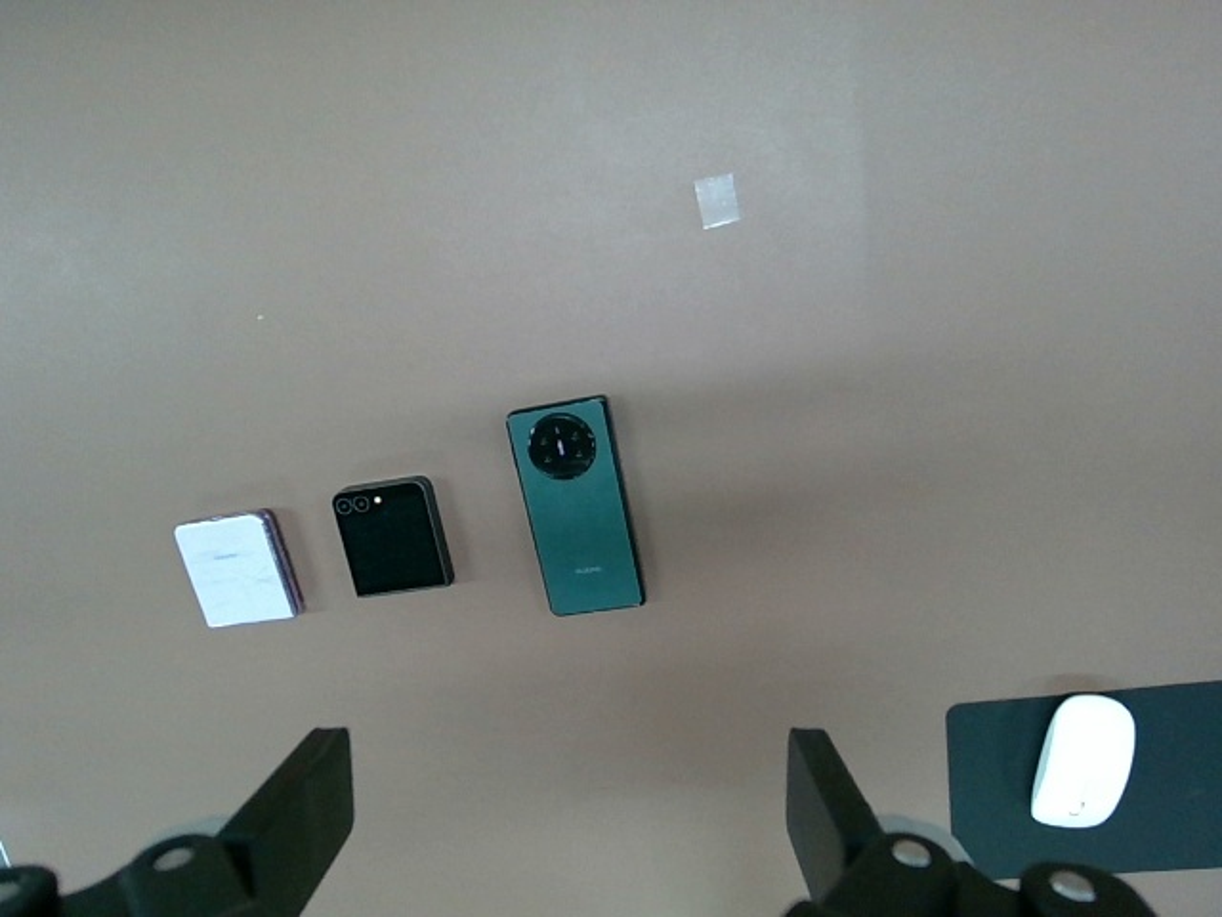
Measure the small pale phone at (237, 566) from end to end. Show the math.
Physical span ≈ 8.5 cm
Endpoints: (220, 516), (257, 621)
Span in the image = sqrt((257 - 220)^2 + (621 - 516)^2) = 111 px
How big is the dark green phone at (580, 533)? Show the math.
Physical span ≈ 15.7 cm
Endpoints: (555, 403), (596, 611)
Span in the image = sqrt((596 - 555)^2 + (611 - 403)^2) = 212 px
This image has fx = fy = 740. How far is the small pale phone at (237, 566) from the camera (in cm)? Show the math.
Depth = focal length * physical span / span in the image = 740 * 8.5 / 111 = 56.7 cm
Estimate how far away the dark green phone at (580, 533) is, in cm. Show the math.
Depth = focal length * physical span / span in the image = 740 * 15.7 / 212 = 54.8 cm
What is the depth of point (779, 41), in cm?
44.3
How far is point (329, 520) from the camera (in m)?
0.553
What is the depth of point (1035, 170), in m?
0.451
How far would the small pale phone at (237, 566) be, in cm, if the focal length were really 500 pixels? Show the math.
Depth = focal length * physical span / span in the image = 500 * 8.5 / 111 = 38.3 cm
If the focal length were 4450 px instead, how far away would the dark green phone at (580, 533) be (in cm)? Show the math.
Depth = focal length * physical span / span in the image = 4450 * 15.7 / 212 = 329.6 cm
